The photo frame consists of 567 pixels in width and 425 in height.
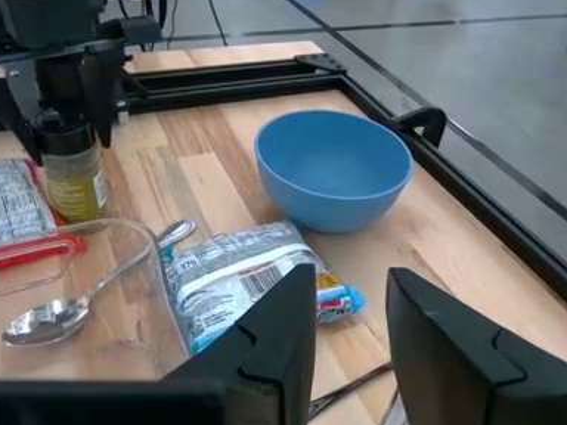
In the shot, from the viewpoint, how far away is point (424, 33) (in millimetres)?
3610

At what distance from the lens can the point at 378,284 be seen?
16.68 inches

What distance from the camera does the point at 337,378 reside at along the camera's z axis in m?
0.351

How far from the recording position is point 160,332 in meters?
0.369

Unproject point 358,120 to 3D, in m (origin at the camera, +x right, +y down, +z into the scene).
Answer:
(0.079, -0.097, 0.500)

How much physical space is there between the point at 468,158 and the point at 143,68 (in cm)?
198.1

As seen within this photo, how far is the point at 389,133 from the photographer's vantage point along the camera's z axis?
47.7 cm

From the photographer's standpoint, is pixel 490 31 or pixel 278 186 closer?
pixel 278 186

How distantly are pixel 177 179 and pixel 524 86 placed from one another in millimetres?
3147

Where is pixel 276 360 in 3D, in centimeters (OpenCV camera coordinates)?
(-0.1, 2.0, 6.4)

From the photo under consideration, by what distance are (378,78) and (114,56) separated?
8.966 ft

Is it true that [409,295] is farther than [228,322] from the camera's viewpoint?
No

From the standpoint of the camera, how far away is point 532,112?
9.112 feet

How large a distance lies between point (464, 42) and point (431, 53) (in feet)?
1.466

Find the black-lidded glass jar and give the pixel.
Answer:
(74, 170)

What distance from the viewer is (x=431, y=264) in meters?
0.449

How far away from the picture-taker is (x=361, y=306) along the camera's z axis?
383 millimetres

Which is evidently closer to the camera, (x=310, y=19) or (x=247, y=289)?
(x=247, y=289)
